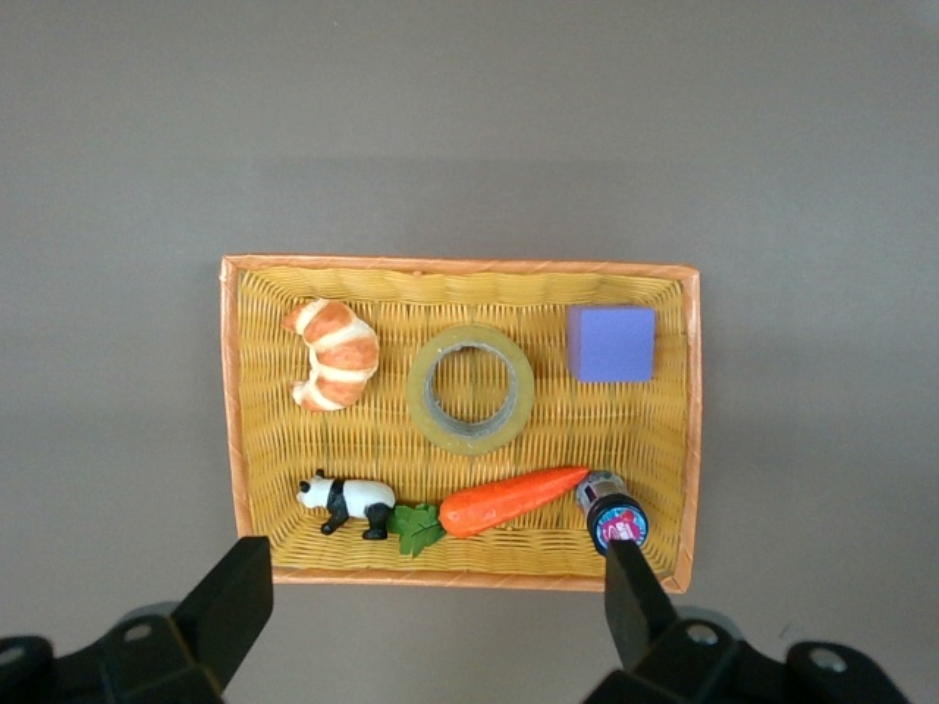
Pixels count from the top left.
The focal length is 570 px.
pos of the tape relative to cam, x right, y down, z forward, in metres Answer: [-0.014, 0.067, 0.493]
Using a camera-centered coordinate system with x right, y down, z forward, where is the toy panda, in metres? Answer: [-0.118, 0.127, 0.517]
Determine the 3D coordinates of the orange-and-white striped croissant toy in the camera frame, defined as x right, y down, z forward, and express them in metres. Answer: [-0.113, -0.015, 0.483]
